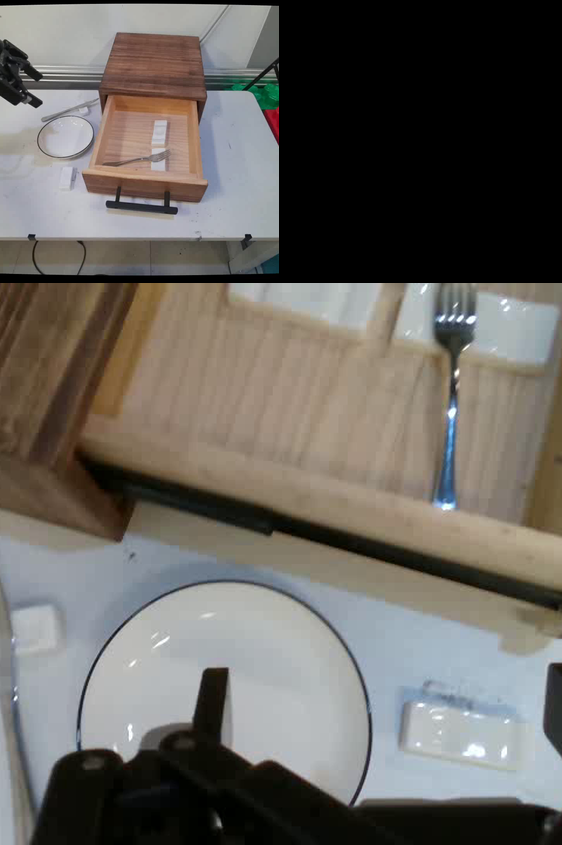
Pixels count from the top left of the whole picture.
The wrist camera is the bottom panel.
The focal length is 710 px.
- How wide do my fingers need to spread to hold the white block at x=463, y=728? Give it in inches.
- Roughly 1.2 inches.
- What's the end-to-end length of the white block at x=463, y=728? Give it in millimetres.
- Around 73 millimetres long.
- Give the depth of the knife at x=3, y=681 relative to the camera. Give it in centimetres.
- About 48.4 centimetres.
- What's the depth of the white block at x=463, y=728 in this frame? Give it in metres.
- Roughly 0.440 metres from the viewpoint.
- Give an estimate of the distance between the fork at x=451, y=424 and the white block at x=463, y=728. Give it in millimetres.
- I get 198 millimetres.
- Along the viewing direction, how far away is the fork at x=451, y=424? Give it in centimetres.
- 47.4 centimetres or so.
